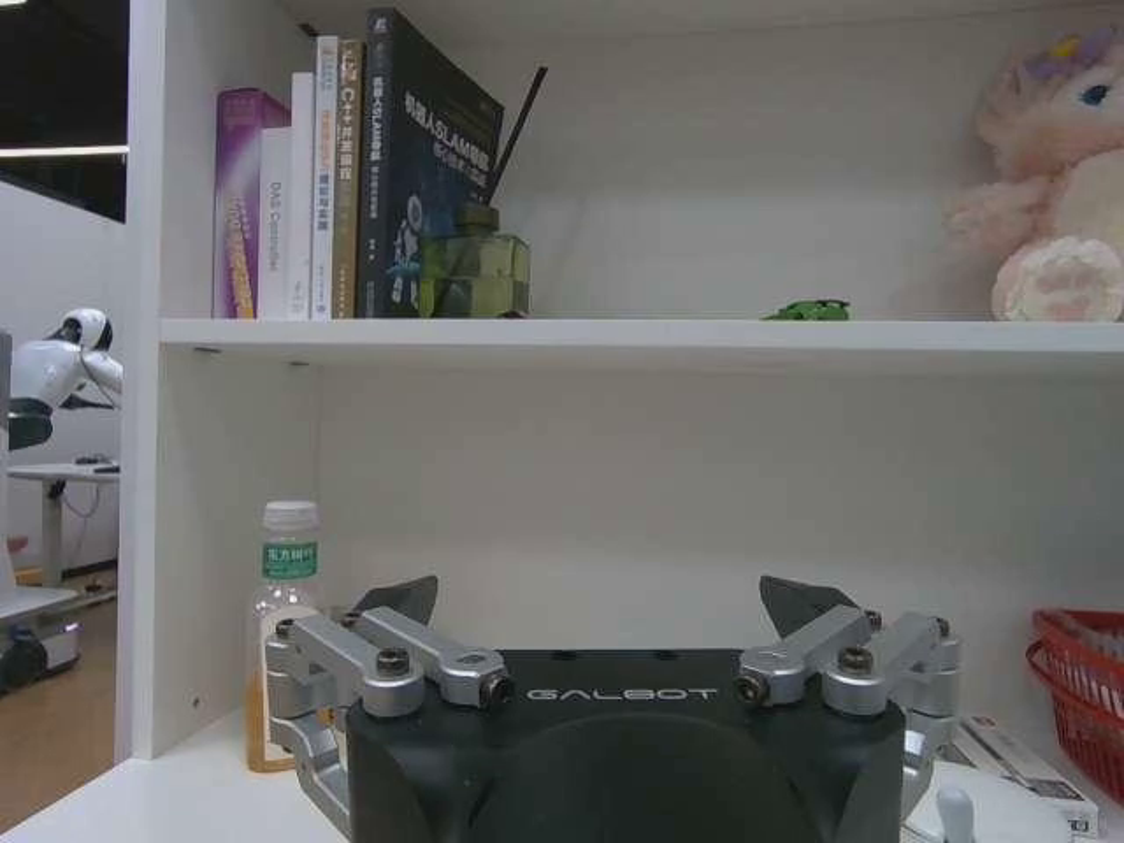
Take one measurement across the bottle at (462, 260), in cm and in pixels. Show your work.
Actual size ≈ 9.4 cm
Edge pixels: (422, 260), (529, 260)
Size in the image = 529 - 422 = 107 px
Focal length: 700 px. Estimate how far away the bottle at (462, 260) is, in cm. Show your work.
Distance from the camera = focal length * actual size / size in the image = 700 * 9.4 / 107 = 61.5 cm
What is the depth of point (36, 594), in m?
2.551
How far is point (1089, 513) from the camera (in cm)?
62.8
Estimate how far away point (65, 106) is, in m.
6.368
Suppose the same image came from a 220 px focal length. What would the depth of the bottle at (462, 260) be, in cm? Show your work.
Distance from the camera = focal length * actual size / size in the image = 220 * 9.4 / 107 = 19.3 cm
